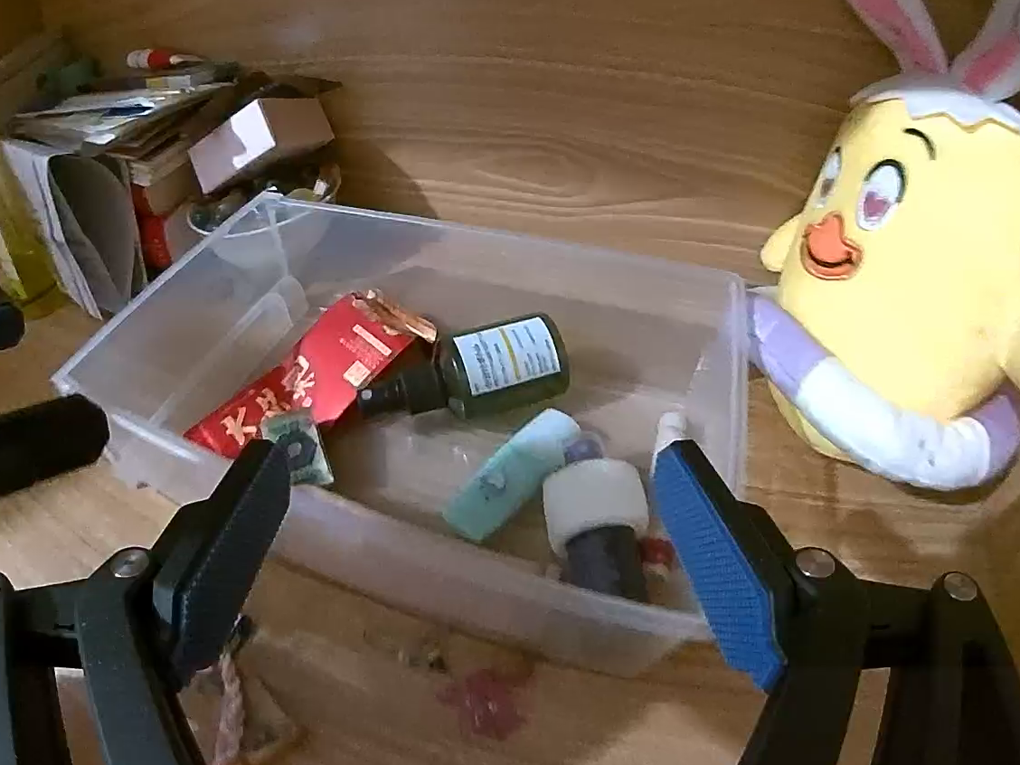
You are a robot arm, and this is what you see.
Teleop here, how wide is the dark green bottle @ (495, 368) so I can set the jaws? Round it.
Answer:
4 cm
